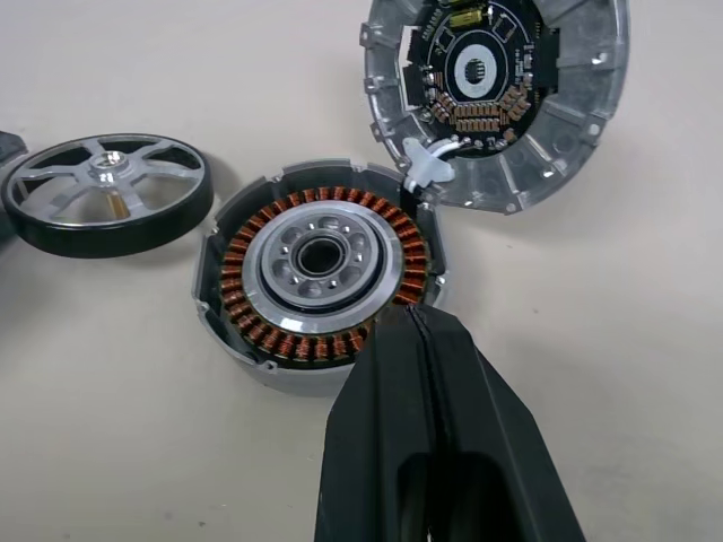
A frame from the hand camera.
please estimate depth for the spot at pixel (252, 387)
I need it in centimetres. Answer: About 15.7cm.
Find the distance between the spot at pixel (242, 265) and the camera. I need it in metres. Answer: About 0.160m.
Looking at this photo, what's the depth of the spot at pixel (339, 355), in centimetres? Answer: About 13.8cm.
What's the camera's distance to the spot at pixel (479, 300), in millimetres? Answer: About 170mm.
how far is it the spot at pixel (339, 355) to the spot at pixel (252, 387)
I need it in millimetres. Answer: About 39mm.
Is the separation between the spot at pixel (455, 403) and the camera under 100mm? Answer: Yes.
